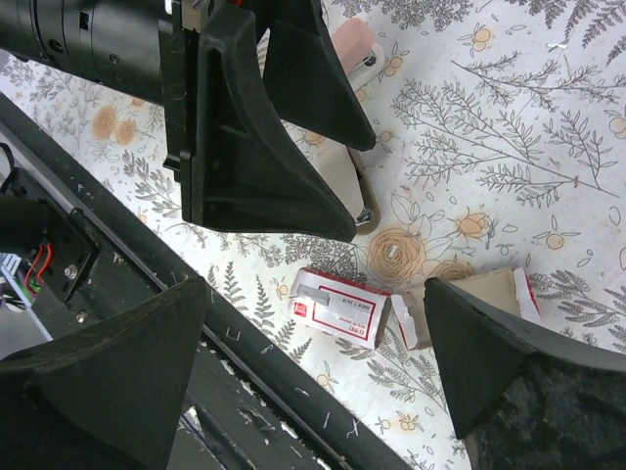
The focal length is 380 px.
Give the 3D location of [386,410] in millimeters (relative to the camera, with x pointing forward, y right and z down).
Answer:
(256, 47, 115)

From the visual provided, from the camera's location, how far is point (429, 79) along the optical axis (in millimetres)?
276

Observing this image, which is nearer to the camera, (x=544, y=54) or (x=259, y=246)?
(x=544, y=54)

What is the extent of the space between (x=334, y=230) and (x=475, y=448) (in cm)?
11.8

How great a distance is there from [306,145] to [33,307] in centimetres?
36.2

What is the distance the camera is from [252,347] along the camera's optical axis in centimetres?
32.6

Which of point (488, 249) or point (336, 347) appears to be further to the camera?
point (336, 347)

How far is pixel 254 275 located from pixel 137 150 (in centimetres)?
19.9

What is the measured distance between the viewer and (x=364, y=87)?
29.6cm

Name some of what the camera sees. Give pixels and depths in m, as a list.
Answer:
- table [548,148]: 0.238 m

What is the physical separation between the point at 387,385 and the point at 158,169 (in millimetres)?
289

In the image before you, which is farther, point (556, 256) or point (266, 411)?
point (266, 411)

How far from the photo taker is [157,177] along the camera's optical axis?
37.6 centimetres

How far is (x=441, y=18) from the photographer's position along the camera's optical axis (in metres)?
0.28

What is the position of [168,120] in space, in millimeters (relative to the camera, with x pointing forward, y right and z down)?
(162, -63, -50)

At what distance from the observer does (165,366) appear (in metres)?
0.11

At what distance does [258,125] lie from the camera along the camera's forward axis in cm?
14.0

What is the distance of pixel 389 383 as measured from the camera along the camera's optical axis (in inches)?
10.13
